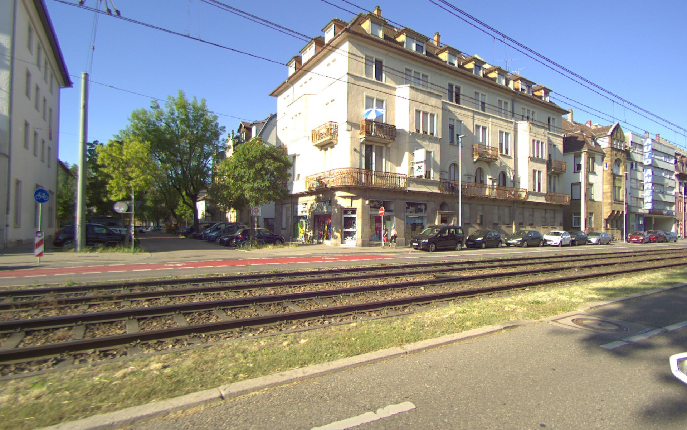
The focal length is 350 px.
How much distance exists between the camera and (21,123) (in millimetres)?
24232

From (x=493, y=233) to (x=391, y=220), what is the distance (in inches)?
349

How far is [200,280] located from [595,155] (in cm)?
5669

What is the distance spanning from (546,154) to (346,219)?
29041mm

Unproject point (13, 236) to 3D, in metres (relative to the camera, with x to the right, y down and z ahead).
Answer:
(-21.80, 1.20, 23.07)

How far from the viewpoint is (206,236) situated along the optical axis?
3347 centimetres

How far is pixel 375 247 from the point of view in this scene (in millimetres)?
25173

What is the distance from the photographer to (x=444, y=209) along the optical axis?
3295 cm

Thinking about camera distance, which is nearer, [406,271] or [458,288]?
[458,288]

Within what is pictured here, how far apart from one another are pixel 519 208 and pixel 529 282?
33.4 m

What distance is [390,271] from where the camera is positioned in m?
12.1

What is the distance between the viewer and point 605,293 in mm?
7686

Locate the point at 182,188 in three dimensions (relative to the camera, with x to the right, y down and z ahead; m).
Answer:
(-23.34, -3.99, 50.23)

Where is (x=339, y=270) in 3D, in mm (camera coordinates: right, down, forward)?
(-210, 1654, 11455)

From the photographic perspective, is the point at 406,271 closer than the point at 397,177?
Yes

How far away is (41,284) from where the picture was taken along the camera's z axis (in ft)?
26.6

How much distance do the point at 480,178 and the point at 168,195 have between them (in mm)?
44829

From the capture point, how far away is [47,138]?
33086 mm

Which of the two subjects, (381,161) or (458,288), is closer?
(458,288)

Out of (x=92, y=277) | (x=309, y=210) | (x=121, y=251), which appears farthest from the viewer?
(x=309, y=210)

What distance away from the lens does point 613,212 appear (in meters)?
51.0

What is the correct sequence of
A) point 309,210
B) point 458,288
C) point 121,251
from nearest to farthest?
point 458,288
point 121,251
point 309,210

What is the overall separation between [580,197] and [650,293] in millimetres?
46207
